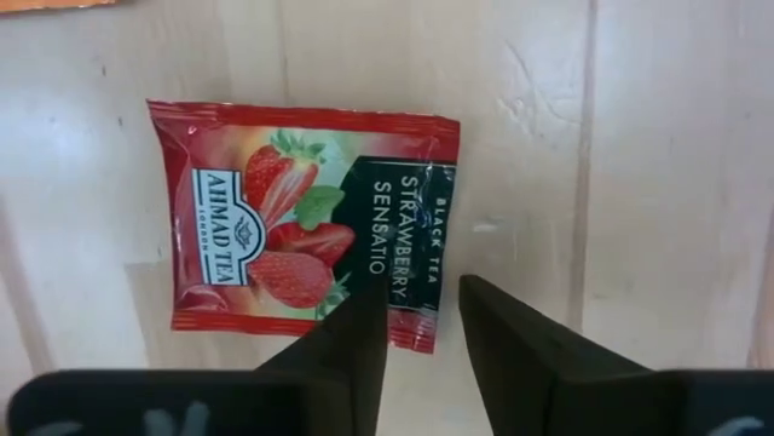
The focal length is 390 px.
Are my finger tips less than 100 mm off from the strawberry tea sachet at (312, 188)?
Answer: Yes
